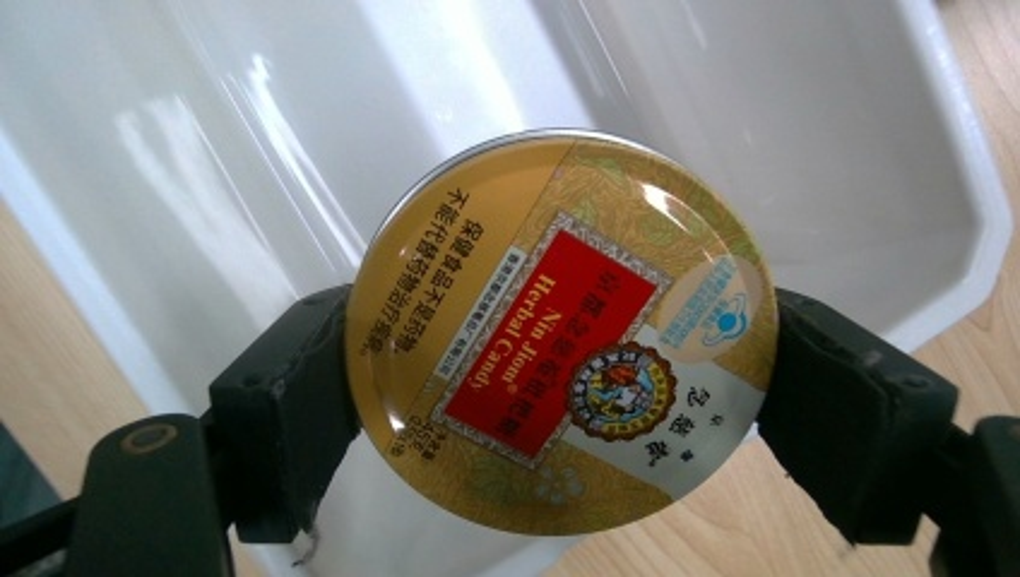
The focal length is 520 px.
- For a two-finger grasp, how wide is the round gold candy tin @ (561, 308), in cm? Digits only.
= 6
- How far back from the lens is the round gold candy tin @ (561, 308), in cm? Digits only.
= 7
